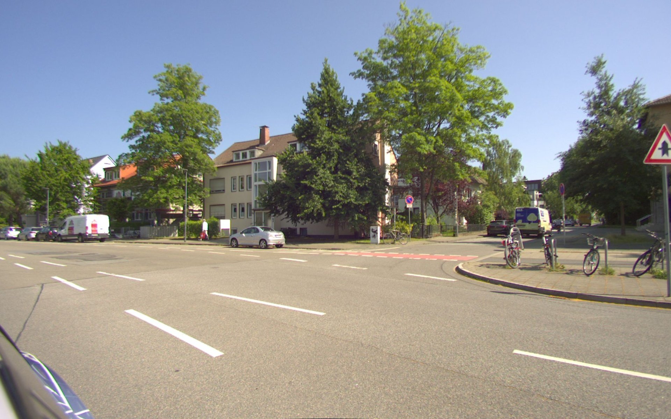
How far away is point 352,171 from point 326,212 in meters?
3.30

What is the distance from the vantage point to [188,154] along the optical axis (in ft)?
107

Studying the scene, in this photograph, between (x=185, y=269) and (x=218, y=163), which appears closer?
(x=185, y=269)

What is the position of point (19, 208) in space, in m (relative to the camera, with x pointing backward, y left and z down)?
(-50.56, 45.11, -0.01)

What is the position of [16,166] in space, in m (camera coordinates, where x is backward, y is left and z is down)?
(-50.08, 45.09, -5.88)

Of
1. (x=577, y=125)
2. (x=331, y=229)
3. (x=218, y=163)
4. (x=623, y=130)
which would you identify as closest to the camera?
(x=623, y=130)

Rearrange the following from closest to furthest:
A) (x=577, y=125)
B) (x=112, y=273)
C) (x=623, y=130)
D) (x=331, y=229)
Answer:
(x=112, y=273) → (x=623, y=130) → (x=577, y=125) → (x=331, y=229)

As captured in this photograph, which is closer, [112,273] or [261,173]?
[112,273]

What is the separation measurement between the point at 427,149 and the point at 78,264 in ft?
62.5

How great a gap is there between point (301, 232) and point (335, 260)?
62.7 feet

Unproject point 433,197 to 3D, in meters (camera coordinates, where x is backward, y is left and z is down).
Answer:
(-28.39, -8.37, -0.83)

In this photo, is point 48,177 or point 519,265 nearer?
point 519,265

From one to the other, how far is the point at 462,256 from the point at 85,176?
49790 millimetres

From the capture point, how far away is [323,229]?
31.3 m

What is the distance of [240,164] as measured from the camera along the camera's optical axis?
121 ft

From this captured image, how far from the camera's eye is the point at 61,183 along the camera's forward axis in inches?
1705

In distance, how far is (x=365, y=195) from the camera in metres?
23.8

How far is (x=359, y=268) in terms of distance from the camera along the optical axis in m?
11.4

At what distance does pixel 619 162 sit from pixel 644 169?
2.13 metres

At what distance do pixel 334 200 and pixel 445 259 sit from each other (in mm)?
10244

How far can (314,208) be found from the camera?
23.4m

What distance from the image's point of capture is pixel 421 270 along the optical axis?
10914 millimetres

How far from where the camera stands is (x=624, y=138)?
19.0 m
